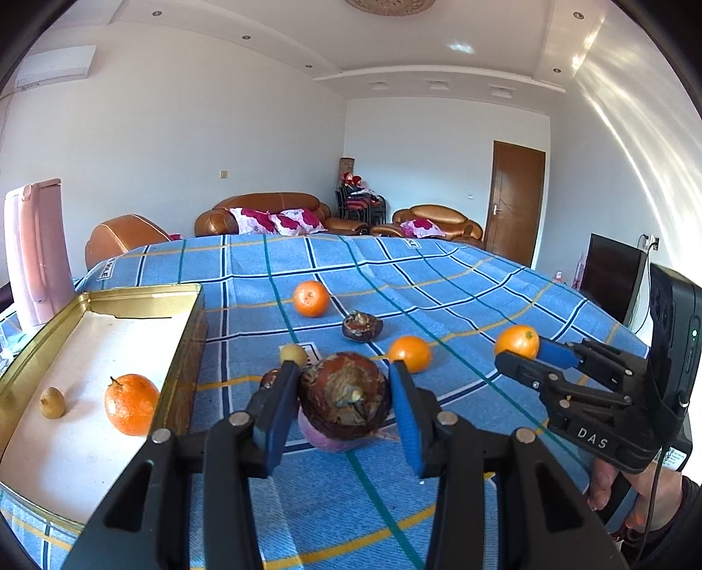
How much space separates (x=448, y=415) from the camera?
3.01 inches

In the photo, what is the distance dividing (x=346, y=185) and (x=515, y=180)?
2730 millimetres

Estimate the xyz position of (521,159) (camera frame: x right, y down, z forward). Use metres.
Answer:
(2.781, -2.186, 3.065)

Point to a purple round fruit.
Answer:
(327, 442)

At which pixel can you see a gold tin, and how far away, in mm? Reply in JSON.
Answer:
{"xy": [145, 298], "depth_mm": 268}

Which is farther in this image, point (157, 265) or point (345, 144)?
point (345, 144)

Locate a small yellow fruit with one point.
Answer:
(293, 353)

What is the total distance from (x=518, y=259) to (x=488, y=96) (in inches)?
105.15

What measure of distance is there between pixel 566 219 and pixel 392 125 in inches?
124.38

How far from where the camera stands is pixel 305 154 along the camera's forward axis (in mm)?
3523

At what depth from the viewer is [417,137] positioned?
12.095 ft

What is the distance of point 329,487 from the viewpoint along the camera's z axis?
13.2cm

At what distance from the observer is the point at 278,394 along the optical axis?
0.091 m

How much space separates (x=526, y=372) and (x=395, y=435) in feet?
0.334

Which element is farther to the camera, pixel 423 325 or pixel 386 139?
pixel 386 139

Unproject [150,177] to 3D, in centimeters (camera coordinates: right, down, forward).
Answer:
(-177.1, -112.4, 179.9)

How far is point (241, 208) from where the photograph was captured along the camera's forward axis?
2.604m

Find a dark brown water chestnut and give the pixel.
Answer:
(345, 397)

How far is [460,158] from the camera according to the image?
351.6 cm

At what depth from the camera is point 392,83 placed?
309.9cm

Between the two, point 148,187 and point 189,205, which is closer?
point 148,187
